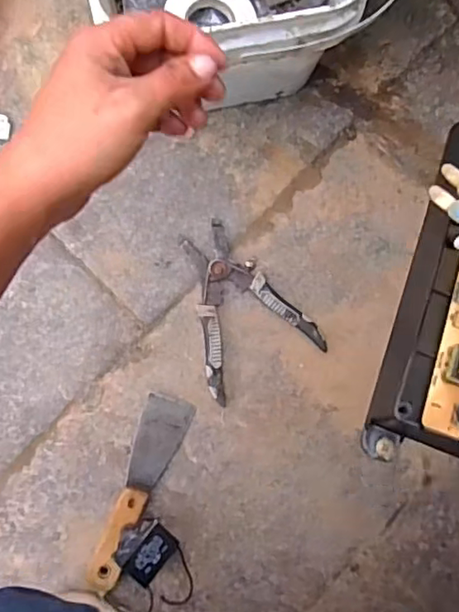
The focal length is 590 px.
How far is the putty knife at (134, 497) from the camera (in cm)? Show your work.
Opposite edges: (173, 398), (98, 595)
Actual size across the line of sight ~ 20.0 cm
Size in pixels = sqrt((173 - 98)**2 + (595 - 398)**2) = 211 px
Distance = focal length * actual size / size in pixels = 590 * 20.0 / 211 = 55.9 cm
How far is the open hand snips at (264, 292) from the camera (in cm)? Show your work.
Opposite edges: (212, 219), (224, 406)
Actual size across the line of sight ~ 18.3 cm
Size in pixels = sqrt((224 - 212)**2 + (406 - 219)**2) = 187 px
Distance = focal length * actual size / size in pixels = 590 * 18.3 / 187 = 57.7 cm
